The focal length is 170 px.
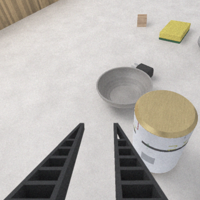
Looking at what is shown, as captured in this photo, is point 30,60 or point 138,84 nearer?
point 138,84

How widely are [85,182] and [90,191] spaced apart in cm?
1.6

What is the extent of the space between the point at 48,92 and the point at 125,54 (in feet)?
0.796

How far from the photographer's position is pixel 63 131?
325 millimetres

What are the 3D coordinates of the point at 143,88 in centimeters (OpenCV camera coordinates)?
(9.5, -2.6, 36.2)

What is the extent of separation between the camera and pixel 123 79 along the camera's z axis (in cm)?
39.1

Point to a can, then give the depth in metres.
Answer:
(162, 128), 0.179 metres

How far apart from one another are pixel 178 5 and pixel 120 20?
285 millimetres

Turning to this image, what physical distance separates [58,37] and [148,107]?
0.511m

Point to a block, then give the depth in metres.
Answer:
[142, 20], 0.587 metres

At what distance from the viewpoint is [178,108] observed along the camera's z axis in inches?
7.68

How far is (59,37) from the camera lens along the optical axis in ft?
1.997

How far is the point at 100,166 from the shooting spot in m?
0.270

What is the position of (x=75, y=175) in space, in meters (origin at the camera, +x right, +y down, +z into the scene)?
(-0.038, 0.117, 0.267)

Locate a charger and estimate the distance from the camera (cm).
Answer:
(144, 68), 38.8 cm

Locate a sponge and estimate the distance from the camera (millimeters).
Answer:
[174, 31], 502 millimeters

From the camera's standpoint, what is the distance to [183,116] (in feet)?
0.610

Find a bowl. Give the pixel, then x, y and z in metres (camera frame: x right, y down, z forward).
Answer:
[123,86], at (0.055, -0.031, 0.387)

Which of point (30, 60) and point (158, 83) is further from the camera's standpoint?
point (30, 60)

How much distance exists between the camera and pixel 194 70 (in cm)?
40.6

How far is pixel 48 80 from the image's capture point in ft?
1.442
